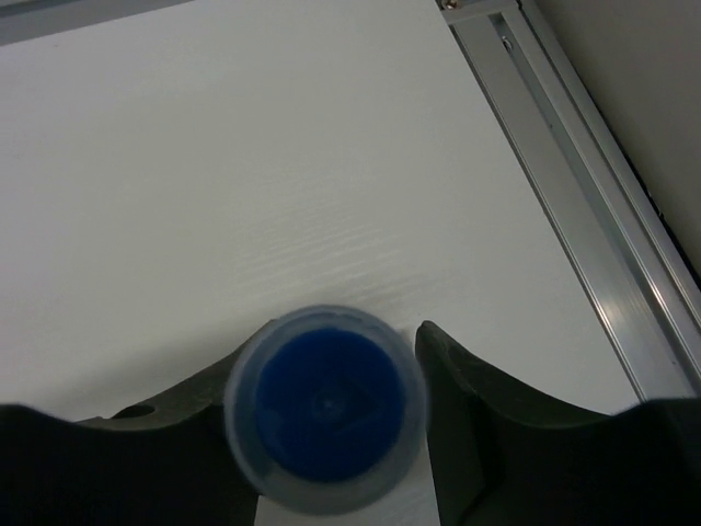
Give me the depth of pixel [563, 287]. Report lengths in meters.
0.178 meters
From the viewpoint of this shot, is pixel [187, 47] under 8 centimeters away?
No
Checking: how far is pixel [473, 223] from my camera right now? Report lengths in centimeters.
18.4 centimeters
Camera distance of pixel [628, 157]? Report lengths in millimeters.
216 millimeters
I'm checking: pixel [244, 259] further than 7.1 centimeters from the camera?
Yes
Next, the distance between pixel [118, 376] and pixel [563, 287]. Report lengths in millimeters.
178 millimeters
